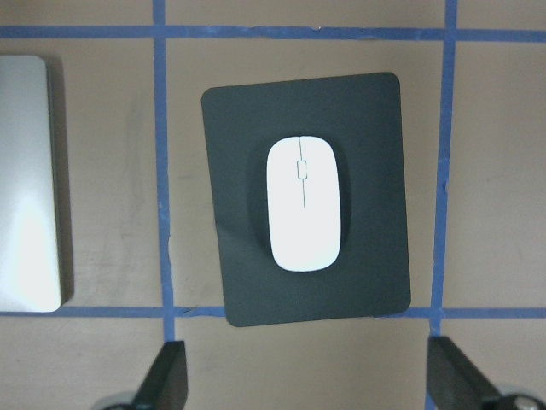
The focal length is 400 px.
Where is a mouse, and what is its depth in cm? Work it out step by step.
Pixel: (304, 213)
Endpoints: (300, 136), (306, 270)
Size in pixels = √((306 - 300)² + (270 - 136)²) = 134 px
Physical size ≈ 11.1 cm
Depth = focal length · physical size / size in pixels = 400 · 11.1 / 134 = 33.1 cm
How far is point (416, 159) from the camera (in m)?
0.34
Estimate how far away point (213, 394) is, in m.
0.36
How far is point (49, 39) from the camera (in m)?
0.32
